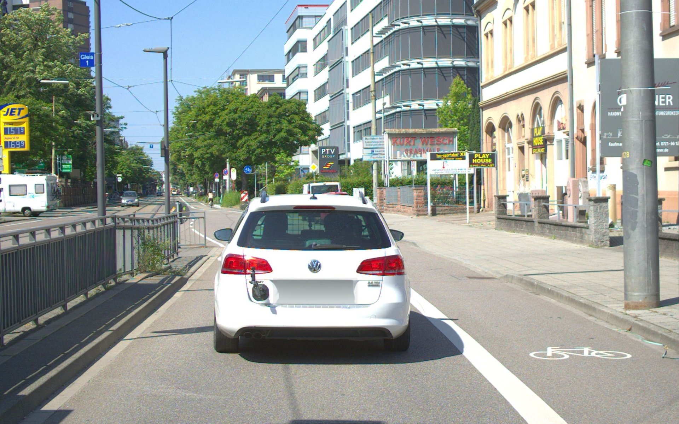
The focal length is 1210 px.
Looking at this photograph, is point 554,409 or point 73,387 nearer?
point 554,409

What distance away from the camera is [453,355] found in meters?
10.8

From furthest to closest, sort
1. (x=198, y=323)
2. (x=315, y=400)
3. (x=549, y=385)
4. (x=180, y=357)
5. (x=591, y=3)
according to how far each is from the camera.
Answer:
(x=591, y=3) → (x=198, y=323) → (x=180, y=357) → (x=549, y=385) → (x=315, y=400)

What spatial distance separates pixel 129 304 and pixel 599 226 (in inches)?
594

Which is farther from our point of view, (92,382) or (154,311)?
(154,311)

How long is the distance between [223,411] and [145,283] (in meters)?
8.66

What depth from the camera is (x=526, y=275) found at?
19286 millimetres

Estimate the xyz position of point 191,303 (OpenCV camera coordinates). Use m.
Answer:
(-1.83, 1.20, 15.19)

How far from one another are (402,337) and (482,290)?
7746 millimetres

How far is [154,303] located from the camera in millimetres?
14368

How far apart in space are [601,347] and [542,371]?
163cm

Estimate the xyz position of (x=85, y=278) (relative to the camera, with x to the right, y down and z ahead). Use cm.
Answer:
(-285, 80, 1374)

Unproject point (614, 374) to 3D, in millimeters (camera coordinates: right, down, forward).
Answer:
(2210, 1323, 9662)

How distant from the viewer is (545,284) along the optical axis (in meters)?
17.8

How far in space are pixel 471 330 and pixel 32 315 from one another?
173 inches

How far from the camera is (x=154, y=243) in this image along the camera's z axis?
65.6 feet

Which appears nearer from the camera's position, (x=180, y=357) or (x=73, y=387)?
(x=73, y=387)

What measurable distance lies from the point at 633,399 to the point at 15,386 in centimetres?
425

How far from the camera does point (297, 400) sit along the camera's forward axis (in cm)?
853

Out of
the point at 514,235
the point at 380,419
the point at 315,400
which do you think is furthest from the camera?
the point at 514,235

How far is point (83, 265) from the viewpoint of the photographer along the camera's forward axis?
1369 cm

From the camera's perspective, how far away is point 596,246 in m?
25.5

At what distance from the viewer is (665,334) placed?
11.8m
